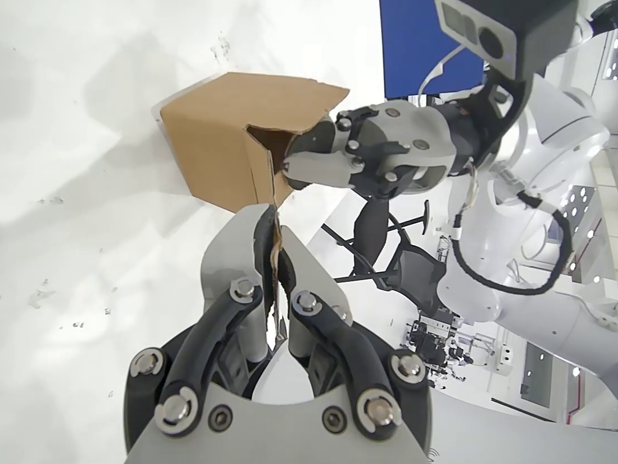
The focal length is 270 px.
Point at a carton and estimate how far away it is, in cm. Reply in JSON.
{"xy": [212, 151], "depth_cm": 18.7}
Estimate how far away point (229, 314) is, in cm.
8.3
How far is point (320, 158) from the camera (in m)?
0.184
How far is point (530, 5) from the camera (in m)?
0.099
